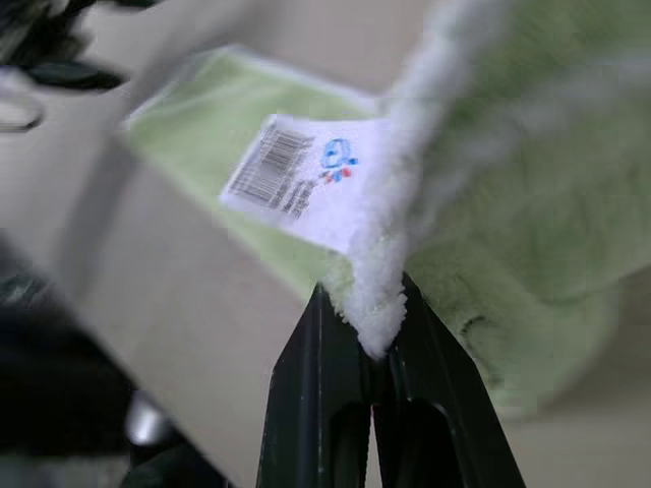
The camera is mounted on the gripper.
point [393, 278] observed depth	7 cm
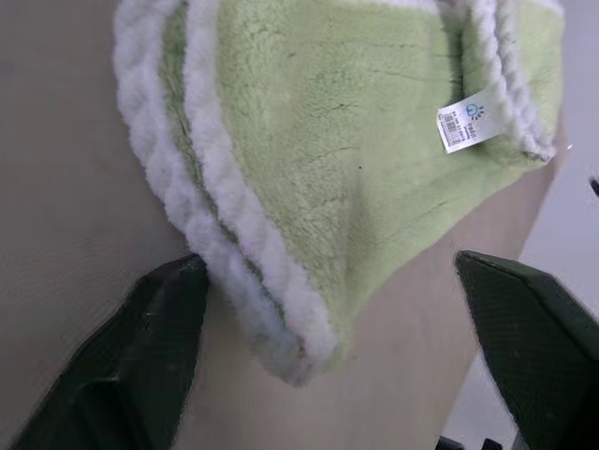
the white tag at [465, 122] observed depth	20 cm
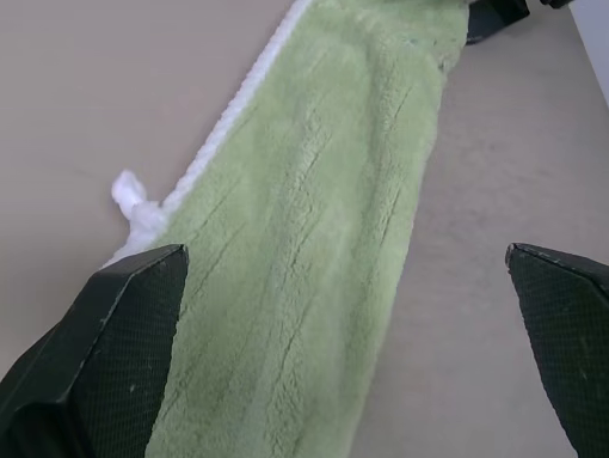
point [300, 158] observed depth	22 cm
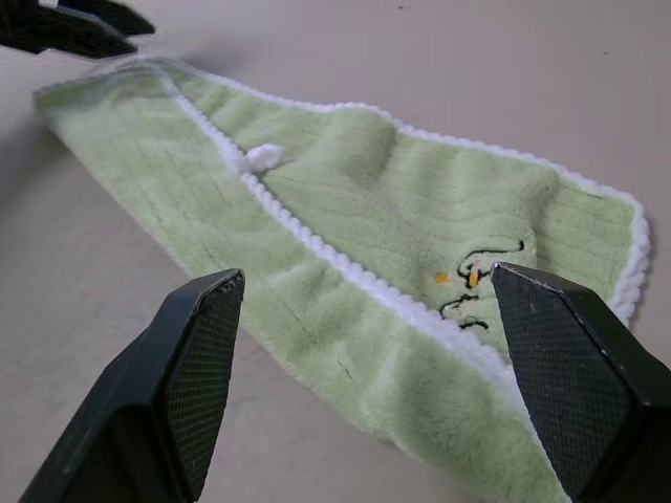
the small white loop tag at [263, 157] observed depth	24 cm
